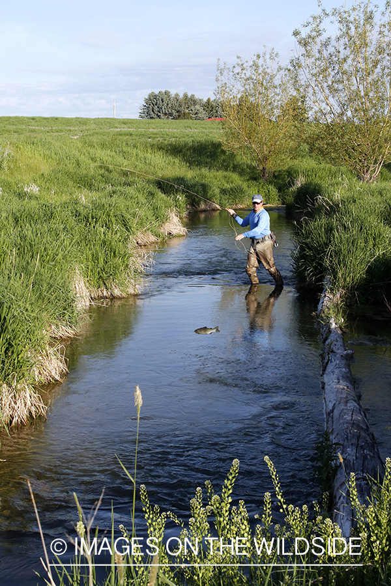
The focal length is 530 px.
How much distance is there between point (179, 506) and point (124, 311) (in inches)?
236

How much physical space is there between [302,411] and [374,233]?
5.59m

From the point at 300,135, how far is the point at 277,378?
47.3 feet

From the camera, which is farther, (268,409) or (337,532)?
(268,409)

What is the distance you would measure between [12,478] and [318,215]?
967 centimetres

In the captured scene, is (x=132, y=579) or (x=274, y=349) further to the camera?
(x=274, y=349)

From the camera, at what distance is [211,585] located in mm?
2463

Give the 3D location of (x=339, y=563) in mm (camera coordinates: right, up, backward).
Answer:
(685, -1291, -2510)

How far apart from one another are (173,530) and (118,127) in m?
52.5

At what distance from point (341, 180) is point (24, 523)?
15990mm

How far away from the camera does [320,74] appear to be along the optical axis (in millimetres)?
17281

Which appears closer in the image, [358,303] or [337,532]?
[337,532]

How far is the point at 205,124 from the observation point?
2383 inches

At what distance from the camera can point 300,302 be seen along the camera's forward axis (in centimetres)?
1055

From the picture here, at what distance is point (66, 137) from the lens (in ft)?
106

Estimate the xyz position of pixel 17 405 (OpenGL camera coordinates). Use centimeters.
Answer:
(-186, -118, -550)

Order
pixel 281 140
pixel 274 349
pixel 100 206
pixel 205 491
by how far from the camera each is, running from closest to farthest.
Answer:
pixel 205 491 → pixel 274 349 → pixel 100 206 → pixel 281 140

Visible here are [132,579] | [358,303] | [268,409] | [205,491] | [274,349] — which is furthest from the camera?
[358,303]

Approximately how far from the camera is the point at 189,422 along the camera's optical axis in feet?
18.0

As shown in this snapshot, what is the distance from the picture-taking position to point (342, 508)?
3348 millimetres

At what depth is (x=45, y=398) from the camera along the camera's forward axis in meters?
6.22

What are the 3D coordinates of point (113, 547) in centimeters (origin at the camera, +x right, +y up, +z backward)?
(-35, -107, -222)

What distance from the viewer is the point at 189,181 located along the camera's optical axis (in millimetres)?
24000
